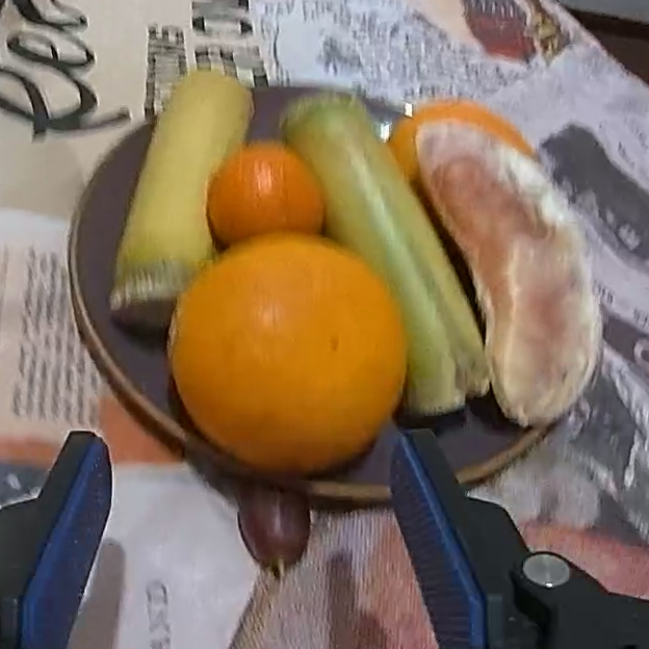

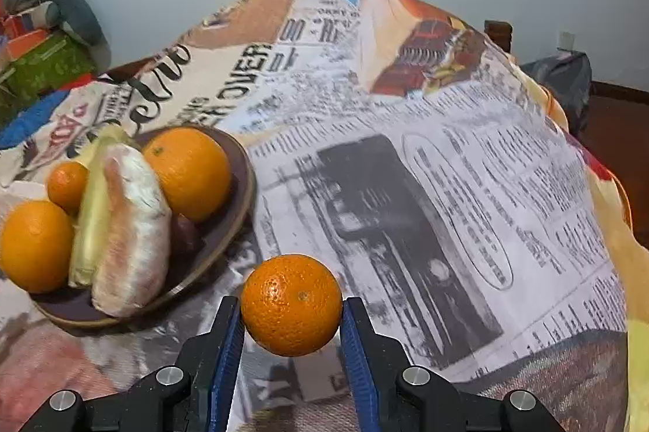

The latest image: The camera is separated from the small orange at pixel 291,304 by 4.2 in.
